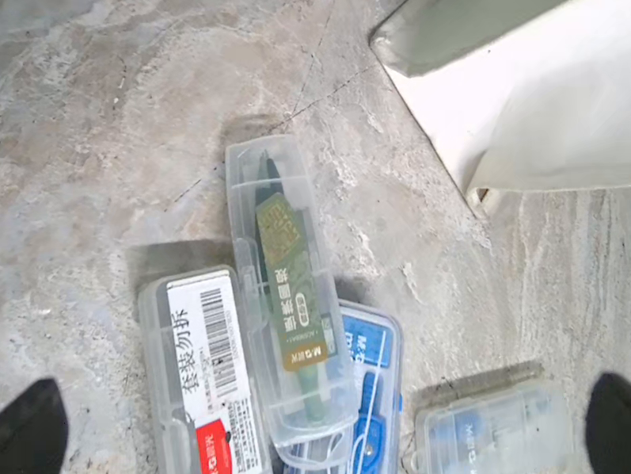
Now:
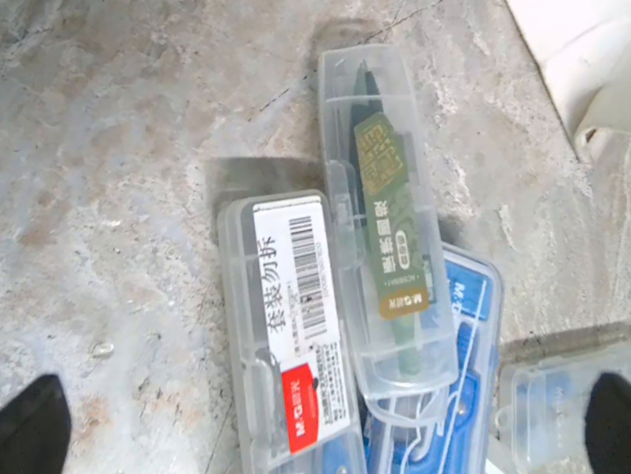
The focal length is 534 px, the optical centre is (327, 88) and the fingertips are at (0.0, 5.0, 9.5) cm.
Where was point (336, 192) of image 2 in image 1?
[243, 265]
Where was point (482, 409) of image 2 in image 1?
[389, 448]
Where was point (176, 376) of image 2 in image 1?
[104, 446]
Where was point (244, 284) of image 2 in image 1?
[160, 353]
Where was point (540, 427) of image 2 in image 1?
[454, 466]
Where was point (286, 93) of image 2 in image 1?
[198, 183]
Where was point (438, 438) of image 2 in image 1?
out of view
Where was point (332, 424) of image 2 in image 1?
[245, 472]
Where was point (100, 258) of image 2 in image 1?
[32, 343]
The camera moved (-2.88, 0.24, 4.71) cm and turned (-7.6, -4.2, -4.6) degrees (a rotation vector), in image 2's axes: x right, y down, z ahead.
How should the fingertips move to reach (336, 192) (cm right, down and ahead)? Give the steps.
In image 1: (243, 265)
Lens distortion: small
Without the rotation = (243, 265) rotated by (7.6, 4.2, 4.6) degrees = (274, 183)
Shift in x = 274 − 336 = -62 px
Pixels from centre = 274 − 327 = -53 px
Depth = (focal length × move right − pixels from centre × move ahead) ÷ shift = (534 × (-2.88) − (-53) × 4.71) ÷ (-62) = (-1537.92 − (-249.63)) ÷ (-62) = -1288.29 ÷ (-62) = 20.8 cm
Right of the camera ≈ 0.4 cm
Down from the camera ≈ 3.8 cm
From the fingertips = (right, down, depth) − fingertips = (0.4, 3.8, 20.8) − (0.0, 5.0, 9.5) = (0.4, -1.2, 11.3) cm
Between the fingers? no
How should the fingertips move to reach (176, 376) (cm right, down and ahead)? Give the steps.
In image 1: (104, 446)
Lens distortion: small, but non-square pixels can throw off triangulation
Estimated depth ≈ 18.9 cm
Right of the camera ≈ -5.3 cm
Down from the camera ≈ 9.5 cm
From the fingertips = (right, down, depth) − fingertips = (-5.3, 9.5, 18.9) − (0.0, 5.0, 9.5) = (-5.3, 4.5, 9.4) cm
Between the fingers? no
